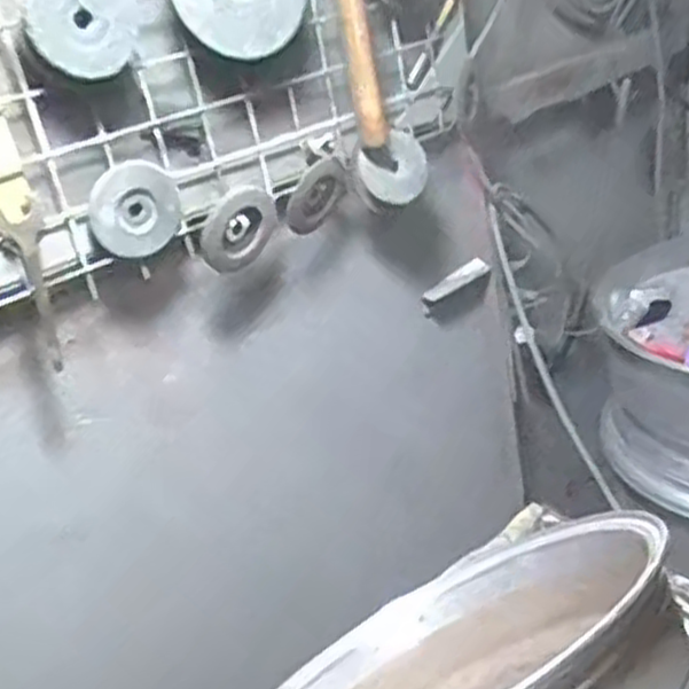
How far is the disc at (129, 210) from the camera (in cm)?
85.6
